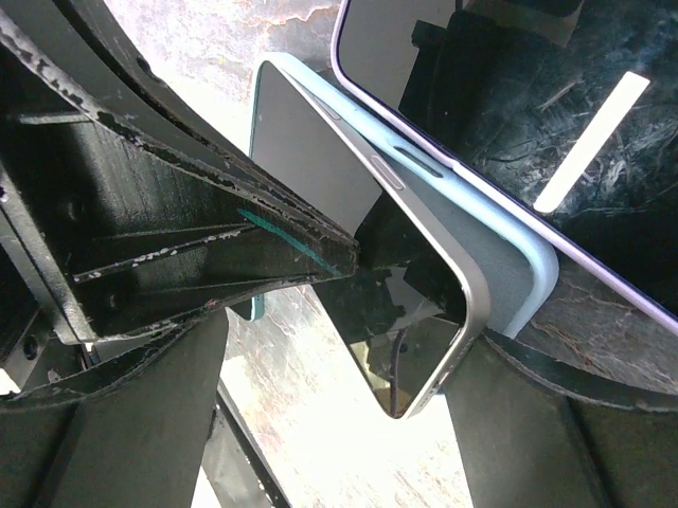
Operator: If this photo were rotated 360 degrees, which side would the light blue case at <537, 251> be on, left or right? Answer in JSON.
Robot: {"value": "right"}
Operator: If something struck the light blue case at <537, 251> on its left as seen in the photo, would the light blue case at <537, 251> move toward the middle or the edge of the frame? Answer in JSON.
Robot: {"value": "the edge"}
